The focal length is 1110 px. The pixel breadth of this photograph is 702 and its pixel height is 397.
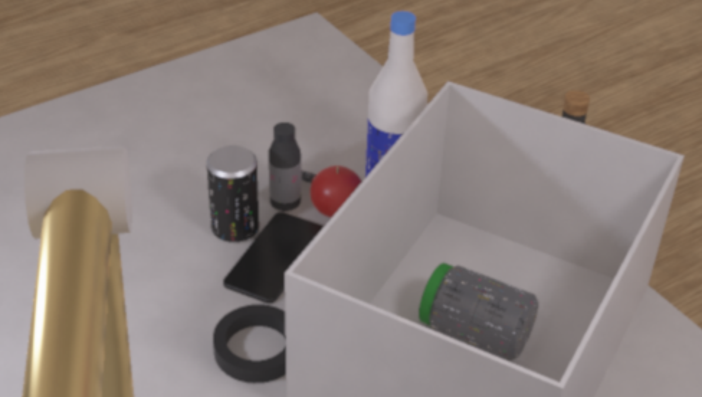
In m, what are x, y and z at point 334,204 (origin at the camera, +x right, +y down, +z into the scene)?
(-0.022, 0.009, 1.499)

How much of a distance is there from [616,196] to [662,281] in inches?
59.48

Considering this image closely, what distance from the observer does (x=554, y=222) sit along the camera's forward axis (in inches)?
57.35

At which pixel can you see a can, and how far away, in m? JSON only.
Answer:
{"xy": [233, 193], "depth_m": 1.435}

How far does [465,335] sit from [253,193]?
338mm

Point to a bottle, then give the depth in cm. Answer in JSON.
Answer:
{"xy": [284, 169], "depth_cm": 150.0}

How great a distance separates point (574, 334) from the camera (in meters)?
1.386

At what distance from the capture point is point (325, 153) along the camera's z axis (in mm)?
1651

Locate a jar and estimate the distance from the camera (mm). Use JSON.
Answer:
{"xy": [478, 311], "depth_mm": 1310}

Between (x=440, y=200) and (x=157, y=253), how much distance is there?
0.391 metres

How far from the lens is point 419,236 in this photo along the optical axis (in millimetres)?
1512

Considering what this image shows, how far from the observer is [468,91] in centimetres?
140.1

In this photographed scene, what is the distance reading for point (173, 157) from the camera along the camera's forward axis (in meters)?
1.634

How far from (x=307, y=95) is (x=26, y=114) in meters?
0.438

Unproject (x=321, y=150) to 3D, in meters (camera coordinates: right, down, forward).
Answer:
(-0.044, -0.072, 1.656)

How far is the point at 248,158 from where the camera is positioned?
1.441m

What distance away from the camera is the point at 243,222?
1.473 metres
